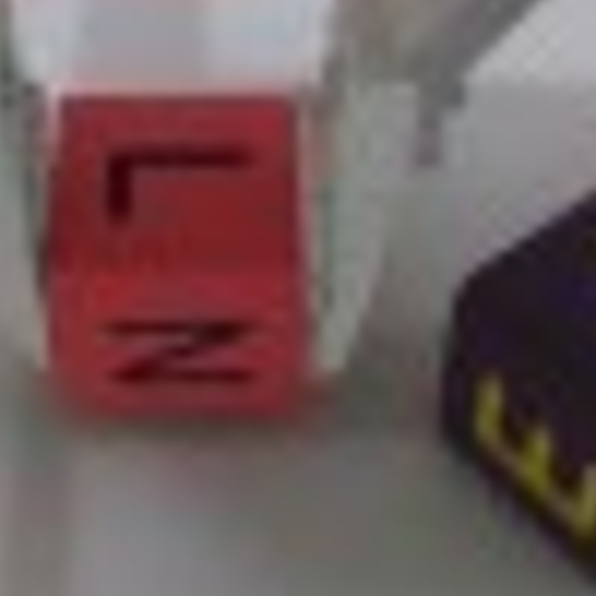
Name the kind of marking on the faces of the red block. Black printed letters
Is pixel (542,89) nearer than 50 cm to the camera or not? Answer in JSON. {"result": true}
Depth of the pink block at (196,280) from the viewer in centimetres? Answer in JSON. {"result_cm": 16.0}
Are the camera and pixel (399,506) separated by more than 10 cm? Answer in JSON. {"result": true}
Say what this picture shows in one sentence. A gripper's pale fingers are around a red block with black letters, and a dark block with a yellow letter sits partly in view to the right.
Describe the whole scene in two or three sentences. A red block with black letters on two faces is between the pale fingers of a gripper. To the right, a dark block with a yellow letter is cut off by the edge of the photo. The surface below is a plain greyish colour, and the image is rather blurry.
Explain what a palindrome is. A palindrome is a word or phrase that reads the same forwards and backwards, such as "level".
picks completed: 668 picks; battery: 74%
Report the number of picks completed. 668 picks
